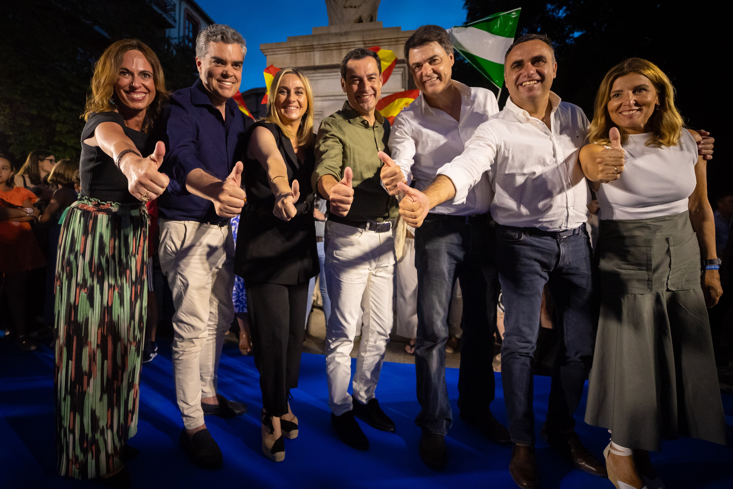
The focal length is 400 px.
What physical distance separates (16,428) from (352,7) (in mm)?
4959

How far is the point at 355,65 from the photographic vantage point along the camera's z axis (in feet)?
7.29

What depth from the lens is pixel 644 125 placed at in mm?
1884

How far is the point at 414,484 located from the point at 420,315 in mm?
824

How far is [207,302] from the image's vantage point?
7.22 feet

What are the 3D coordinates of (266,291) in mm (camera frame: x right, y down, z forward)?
(-542, 252, 2158)

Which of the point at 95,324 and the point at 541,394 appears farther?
the point at 541,394

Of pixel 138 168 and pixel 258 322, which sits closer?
pixel 138 168

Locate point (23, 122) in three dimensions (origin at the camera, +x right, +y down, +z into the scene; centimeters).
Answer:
(-830, -296, 966)

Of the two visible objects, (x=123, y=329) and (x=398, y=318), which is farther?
(x=398, y=318)

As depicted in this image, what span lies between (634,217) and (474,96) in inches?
40.2

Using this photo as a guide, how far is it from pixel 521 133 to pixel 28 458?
3095 millimetres

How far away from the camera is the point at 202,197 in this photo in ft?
6.67

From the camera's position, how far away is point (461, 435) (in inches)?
94.2

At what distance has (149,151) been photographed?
1955 millimetres

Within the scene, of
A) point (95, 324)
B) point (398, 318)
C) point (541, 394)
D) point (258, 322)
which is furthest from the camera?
point (398, 318)

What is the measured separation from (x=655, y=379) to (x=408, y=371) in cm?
196

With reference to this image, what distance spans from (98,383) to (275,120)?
1583 millimetres

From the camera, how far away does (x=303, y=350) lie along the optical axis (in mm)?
4109

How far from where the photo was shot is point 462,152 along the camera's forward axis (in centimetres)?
204

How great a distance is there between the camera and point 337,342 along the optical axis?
7.64 feet

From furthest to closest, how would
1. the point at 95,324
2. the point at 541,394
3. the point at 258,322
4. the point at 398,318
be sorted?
1. the point at 398,318
2. the point at 541,394
3. the point at 258,322
4. the point at 95,324

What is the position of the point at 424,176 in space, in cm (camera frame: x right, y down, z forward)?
(33, -39, 228)
